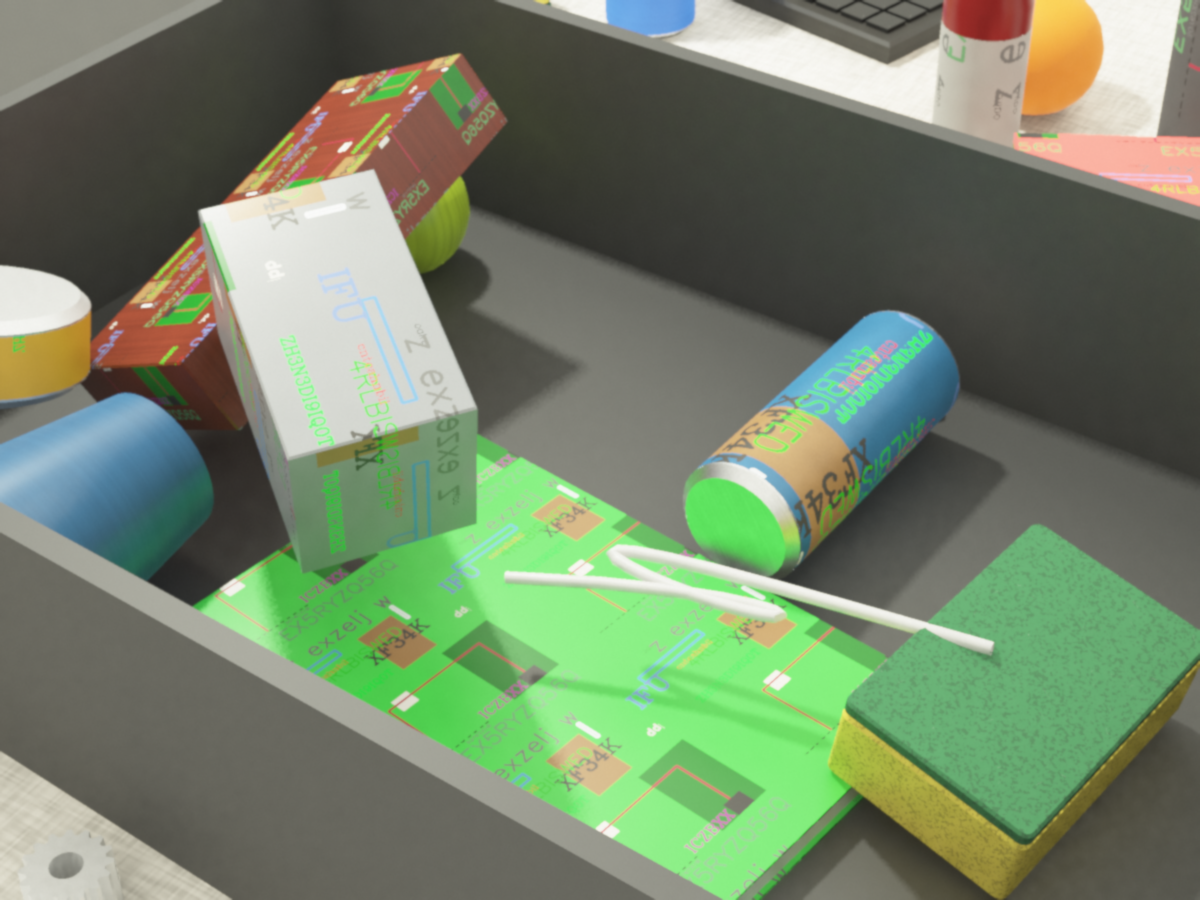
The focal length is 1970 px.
**Question:** How far does the book at (583, 676) lie from the point of view of this shot? (Unit: cm) Format: JSON
**Answer:** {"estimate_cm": 70.9}

**Question:** Can you tell me which is farther away, pixel (843, 0) or the can at (821, 445)? Format: JSON
**Answer:** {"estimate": "pixel (843, 0)"}

**Question:** Tell me which of pixel (15, 78) and the box at (342, 369) sits nearer to the lens. Format: JSON
**Answer:** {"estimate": "box at (342, 369)"}

**Question:** Answer this for the image: pixel (859, 172) closer to the camera than pixel (127, 27)? Format: JSON
**Answer:** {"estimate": true}

**Question:** Checking: how far is the book at (583, 676) from pixel (814, 879)? (Unit: cm) Format: JSON
**Answer:** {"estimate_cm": 11.4}

